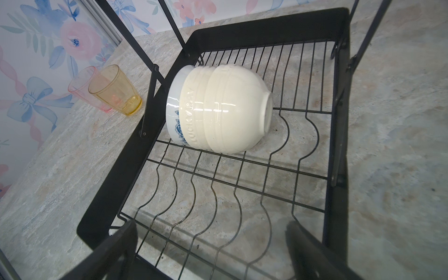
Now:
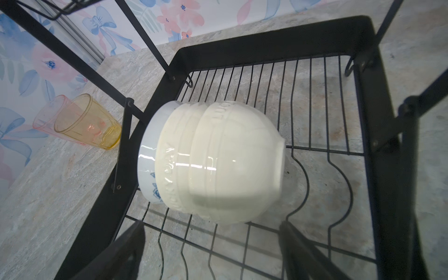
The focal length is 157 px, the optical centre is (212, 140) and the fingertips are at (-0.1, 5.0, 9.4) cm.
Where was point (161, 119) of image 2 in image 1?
[182, 77]
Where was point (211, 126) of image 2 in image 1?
[218, 79]
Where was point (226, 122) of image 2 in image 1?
[229, 76]
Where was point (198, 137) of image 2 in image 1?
[209, 87]
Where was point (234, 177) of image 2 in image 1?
[233, 116]
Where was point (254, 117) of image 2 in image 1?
[251, 75]
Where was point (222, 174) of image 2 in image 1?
[225, 114]
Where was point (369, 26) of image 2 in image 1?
[347, 16]
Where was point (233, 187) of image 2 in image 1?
[233, 123]
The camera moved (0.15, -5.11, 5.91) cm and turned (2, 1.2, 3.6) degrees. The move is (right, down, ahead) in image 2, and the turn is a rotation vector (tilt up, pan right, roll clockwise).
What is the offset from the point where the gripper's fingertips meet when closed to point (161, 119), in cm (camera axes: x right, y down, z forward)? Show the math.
Same point in image 1: (182, 77)
Lens distortion: small, but non-square pixels can throw off triangulation
Depth ≈ 14.6 cm
Right of the camera ≈ -4.7 cm
Down from the camera ≈ -1.8 cm
From the fingertips = (right, down, depth) - fingertips = (-4.7, -1.8, 14.6) - (-0.1, 5.0, 9.4) = (-4.6, -6.8, 5.2) cm
Between the fingers? no
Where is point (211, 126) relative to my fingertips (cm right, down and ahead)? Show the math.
Same point in image 1: (218, 79)
Lens distortion: small, but non-square pixels can throw off triangulation
Depth ≈ 12.3 cm
Right of the camera = (x - centre x) * depth / focal length = (211 - 212) * 12.3 / 157 = -0.1 cm
Down from the camera = (y - centre y) * depth / focal length = (126 - 140) * 12.3 / 157 = -1.1 cm
From the fingertips = (right, down, depth) - fingertips = (-0.1, -1.1, 12.3) - (-0.1, 5.0, 9.4) = (0.0, -6.1, 2.9) cm
Between the fingers? no
